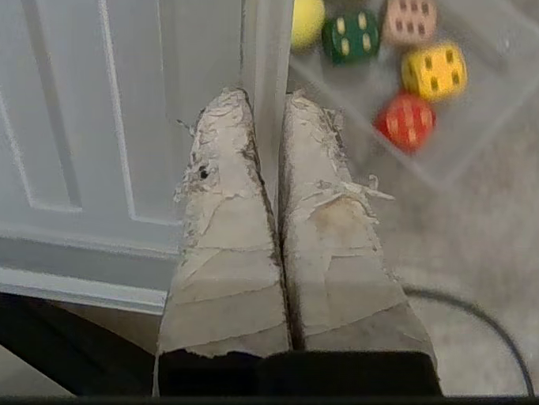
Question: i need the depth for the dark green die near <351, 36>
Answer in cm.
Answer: 50cm

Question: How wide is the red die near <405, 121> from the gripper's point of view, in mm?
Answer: 55mm

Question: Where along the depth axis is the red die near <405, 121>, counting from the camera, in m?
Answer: 0.51m

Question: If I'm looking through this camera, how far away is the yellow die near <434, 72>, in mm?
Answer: 501mm

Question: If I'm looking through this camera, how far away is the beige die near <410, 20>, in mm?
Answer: 501mm

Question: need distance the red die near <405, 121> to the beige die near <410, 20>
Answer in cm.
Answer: 10cm

